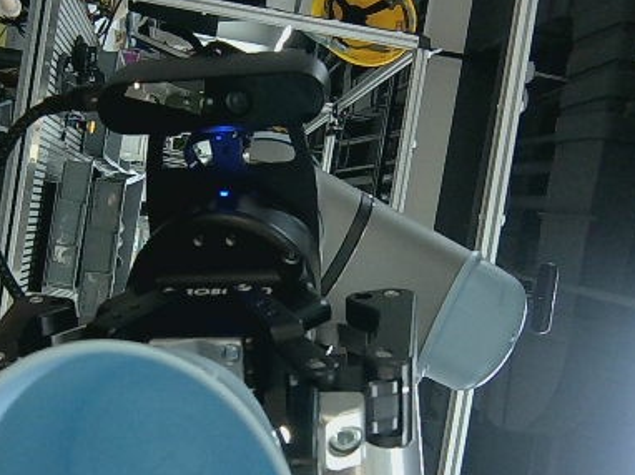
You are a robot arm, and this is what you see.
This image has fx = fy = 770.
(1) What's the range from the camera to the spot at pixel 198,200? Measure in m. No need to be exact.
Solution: 0.28 m.
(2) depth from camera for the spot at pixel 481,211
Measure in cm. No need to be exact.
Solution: 144 cm.
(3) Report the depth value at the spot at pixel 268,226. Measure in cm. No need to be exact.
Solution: 26 cm.
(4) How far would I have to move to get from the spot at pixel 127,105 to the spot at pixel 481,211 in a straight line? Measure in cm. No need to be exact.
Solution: 122 cm.
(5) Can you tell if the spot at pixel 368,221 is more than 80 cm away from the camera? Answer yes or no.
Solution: No.
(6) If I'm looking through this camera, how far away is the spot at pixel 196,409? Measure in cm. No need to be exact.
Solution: 19 cm.
